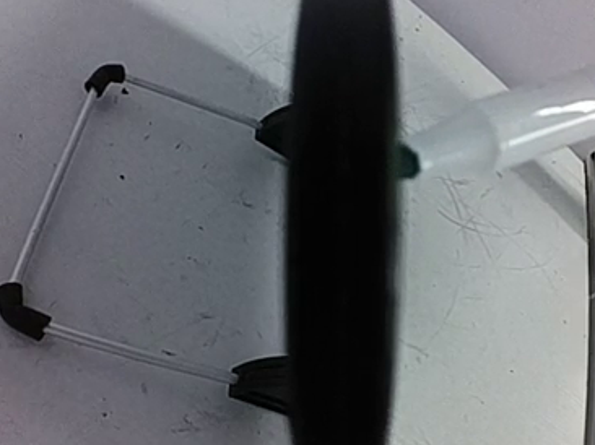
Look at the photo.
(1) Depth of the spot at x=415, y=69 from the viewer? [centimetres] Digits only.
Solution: 52.5
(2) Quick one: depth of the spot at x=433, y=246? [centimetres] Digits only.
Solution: 36.8
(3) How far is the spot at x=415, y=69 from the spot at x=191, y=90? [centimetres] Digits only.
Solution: 27.5
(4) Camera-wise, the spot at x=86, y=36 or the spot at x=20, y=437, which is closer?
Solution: spot at x=20, y=437
